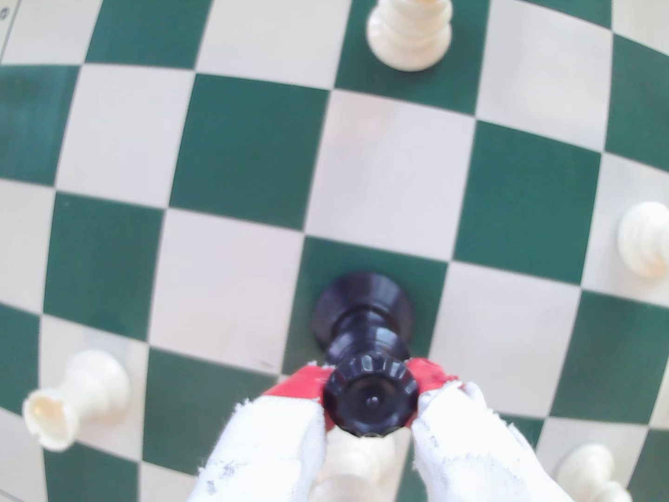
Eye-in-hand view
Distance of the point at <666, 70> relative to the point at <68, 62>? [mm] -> about 173 mm
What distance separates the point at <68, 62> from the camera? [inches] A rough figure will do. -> about 5 in
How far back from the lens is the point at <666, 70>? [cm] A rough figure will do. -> about 13 cm
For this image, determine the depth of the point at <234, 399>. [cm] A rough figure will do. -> about 15 cm
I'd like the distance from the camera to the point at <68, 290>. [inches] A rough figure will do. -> about 6 in
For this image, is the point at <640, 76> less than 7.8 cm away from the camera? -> no
